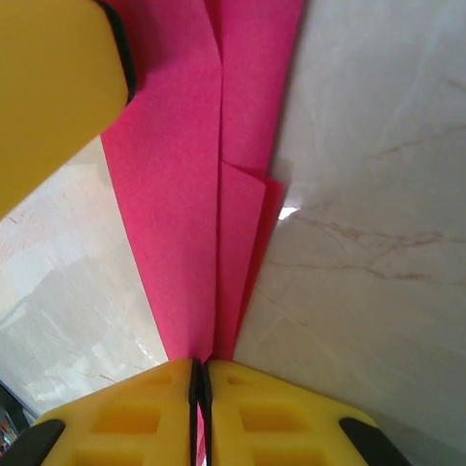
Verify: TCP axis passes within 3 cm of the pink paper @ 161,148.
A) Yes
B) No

B) No

